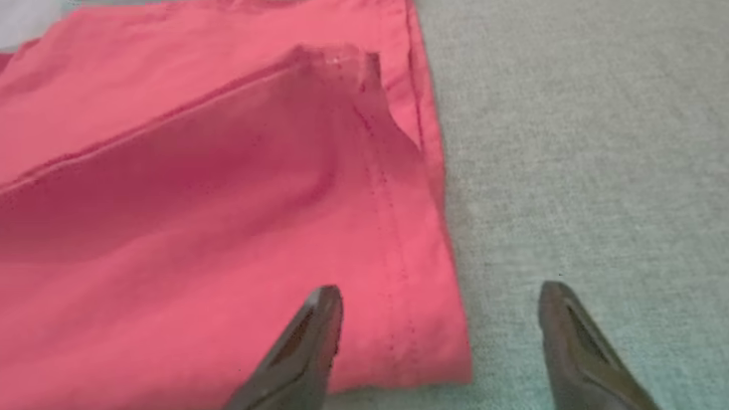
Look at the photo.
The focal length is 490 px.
| the spot at pixel 563,337 camera range | 8.5 cm. |
| depth at the spot at pixel 630,263 | 12.5 cm. |
| the spot at pixel 469,207 observed depth | 14.9 cm. |
